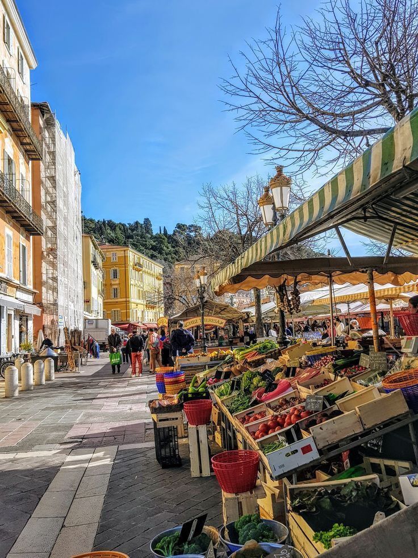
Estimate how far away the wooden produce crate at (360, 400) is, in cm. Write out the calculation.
Endpoints: (339, 409), (378, 389)
Actual size ≈ 36.8 cm
Size in the image = √((378 − 339)² + (409 − 389)²) = 44 px
Focal length ≈ 450 px
Depth = focal length × actual size / size in the image = 450 × 36.8 / 44 = 376.4 cm
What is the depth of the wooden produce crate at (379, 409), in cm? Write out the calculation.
Endpoints: (360, 419), (405, 400)
Actual size ≈ 35.6 cm
Size in the image = √((405 − 360)² + (419 − 400)²) = 49 px
Depth = focal length × actual size / size in the image = 450 × 35.6 / 49 = 326.9 cm
